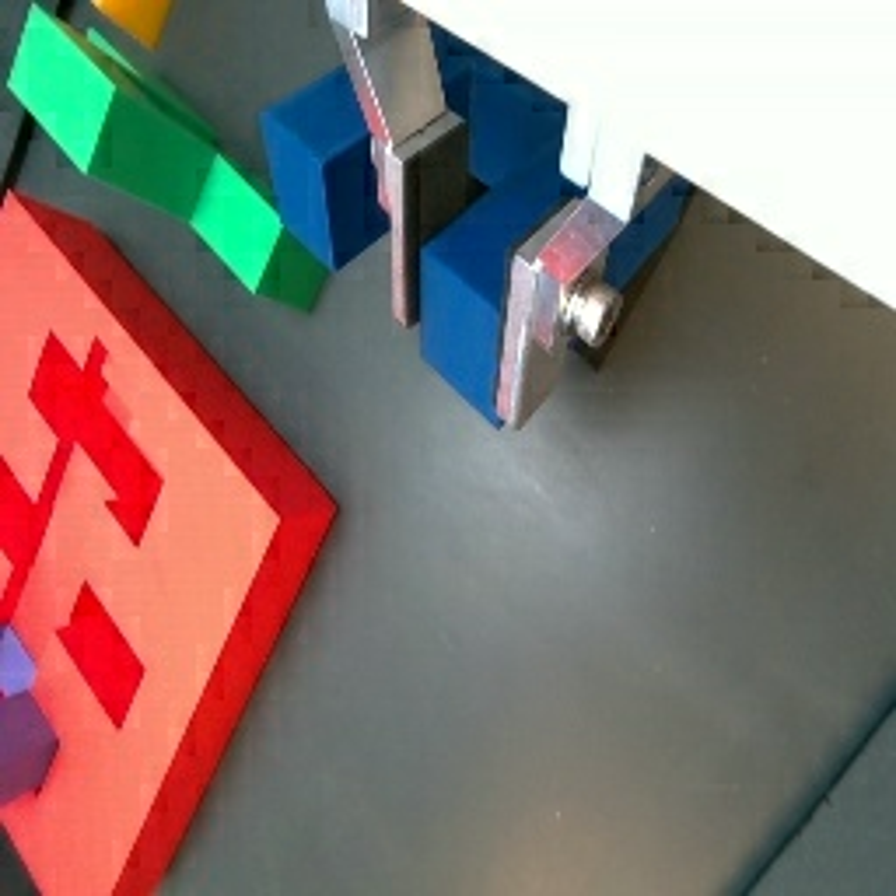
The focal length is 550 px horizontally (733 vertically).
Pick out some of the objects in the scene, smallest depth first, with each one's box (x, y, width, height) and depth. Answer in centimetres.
1. green block: [7, 4, 210, 216]; 22.2 cm
2. green block: [192, 154, 134, 158]; 26.4 cm
3. orange block: [0, 196, 336, 700]; 26.8 cm
4. green block: [88, 28, 129, 116]; 29.4 cm

